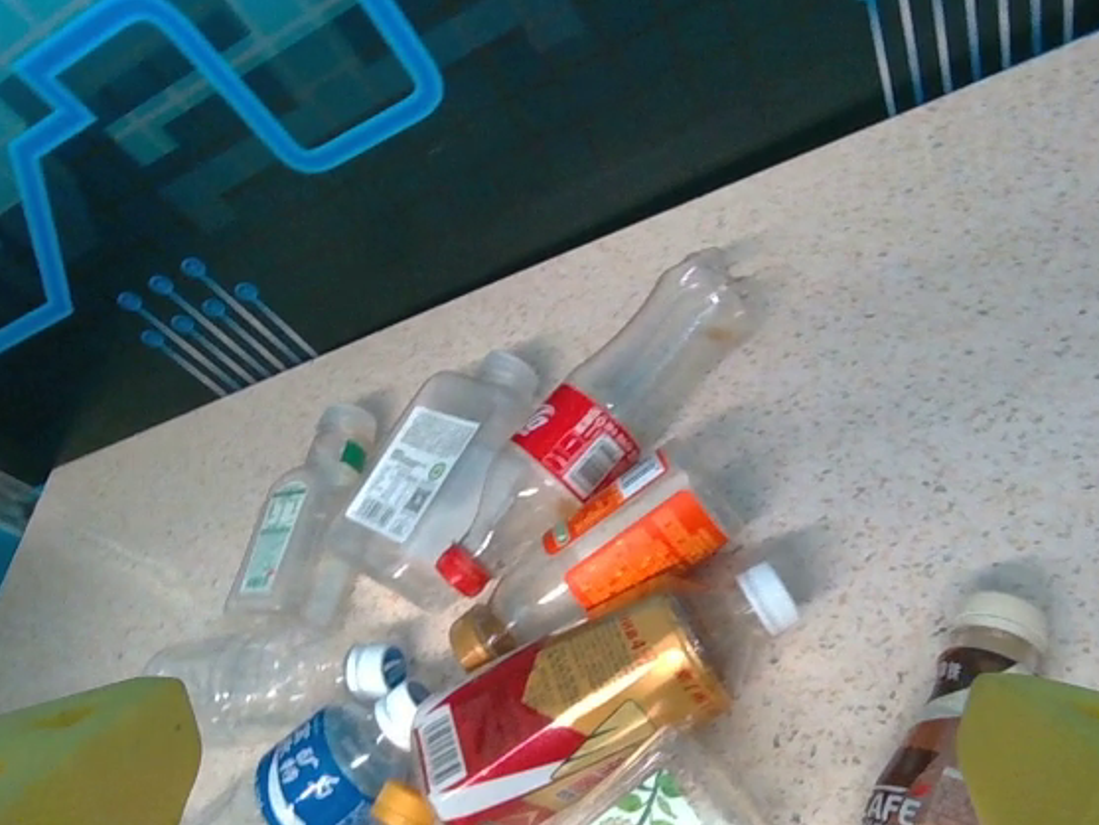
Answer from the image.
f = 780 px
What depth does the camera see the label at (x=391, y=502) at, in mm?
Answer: The camera is 464 millimeters from the label at (x=391, y=502).
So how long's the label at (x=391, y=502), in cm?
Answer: Estimated 8.3 centimeters.
